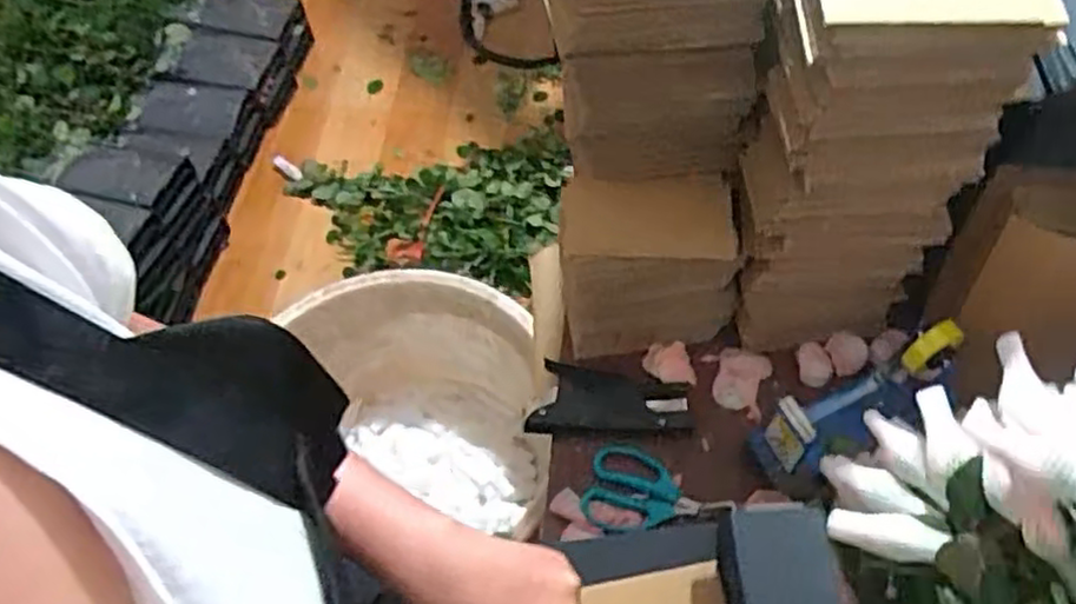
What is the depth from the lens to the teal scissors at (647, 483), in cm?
75.4
